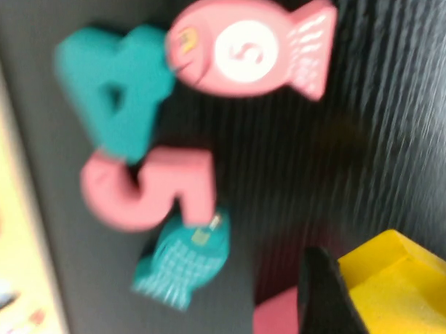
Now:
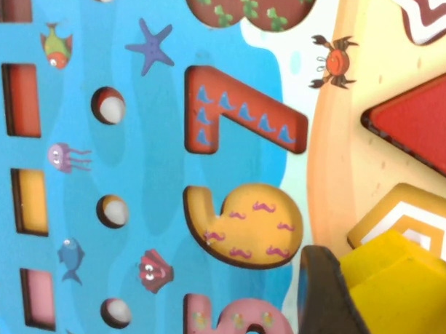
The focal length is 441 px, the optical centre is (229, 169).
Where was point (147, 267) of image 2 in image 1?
out of view
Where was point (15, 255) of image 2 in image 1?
out of view
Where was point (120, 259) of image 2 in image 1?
out of view
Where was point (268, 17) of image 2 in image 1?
out of view
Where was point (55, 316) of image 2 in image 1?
out of view
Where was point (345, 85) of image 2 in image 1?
out of view
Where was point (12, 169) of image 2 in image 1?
out of view
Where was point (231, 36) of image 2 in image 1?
out of view
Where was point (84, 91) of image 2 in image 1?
out of view
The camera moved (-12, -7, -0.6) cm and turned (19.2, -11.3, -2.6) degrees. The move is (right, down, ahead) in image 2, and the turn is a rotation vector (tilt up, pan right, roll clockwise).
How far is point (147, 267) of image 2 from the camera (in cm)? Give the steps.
Same point in image 1: out of view, so can't triangulate
Estimated depth ~ 15.3 cm
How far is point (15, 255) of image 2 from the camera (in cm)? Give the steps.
Same point in image 1: out of view, so can't triangulate
Estimated depth ~ 16.7 cm
